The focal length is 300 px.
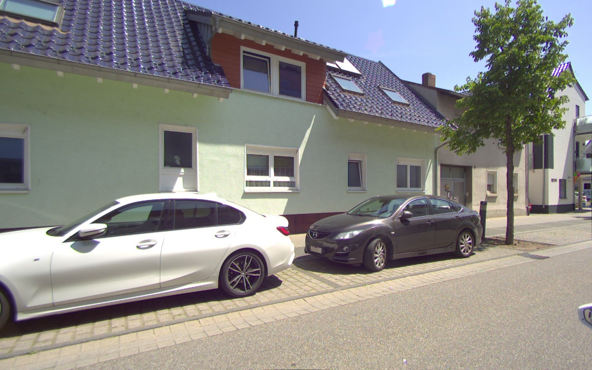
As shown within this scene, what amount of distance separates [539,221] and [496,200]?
3.73 meters

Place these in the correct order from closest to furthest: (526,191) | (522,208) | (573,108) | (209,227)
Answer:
(209,227), (522,208), (526,191), (573,108)

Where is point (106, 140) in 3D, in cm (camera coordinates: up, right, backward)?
(111, -473, -747)

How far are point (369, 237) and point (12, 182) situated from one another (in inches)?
305

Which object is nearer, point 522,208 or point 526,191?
point 522,208

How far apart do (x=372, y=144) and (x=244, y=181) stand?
5658 mm

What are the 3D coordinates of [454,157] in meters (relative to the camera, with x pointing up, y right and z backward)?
(1.45, 7.97, -15.51)

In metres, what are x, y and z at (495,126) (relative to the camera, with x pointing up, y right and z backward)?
(1.85, 6.27, -9.67)

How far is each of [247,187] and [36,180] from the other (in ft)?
16.5

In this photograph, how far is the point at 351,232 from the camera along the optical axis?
5780 mm

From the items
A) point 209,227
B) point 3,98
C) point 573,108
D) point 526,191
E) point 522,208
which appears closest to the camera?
point 209,227

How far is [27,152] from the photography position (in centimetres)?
670

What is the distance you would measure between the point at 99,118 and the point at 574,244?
13.1 metres

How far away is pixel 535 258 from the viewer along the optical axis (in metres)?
6.79

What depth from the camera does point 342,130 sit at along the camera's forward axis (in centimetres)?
1148

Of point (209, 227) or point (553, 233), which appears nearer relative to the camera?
point (209, 227)

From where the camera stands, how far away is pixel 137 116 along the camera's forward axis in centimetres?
785

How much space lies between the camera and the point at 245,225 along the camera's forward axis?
4451mm

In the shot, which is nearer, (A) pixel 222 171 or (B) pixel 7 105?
(B) pixel 7 105

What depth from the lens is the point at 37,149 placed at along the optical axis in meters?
6.80

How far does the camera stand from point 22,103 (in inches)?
262

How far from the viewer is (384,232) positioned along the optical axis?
5.94 m

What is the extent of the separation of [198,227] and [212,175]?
502 centimetres
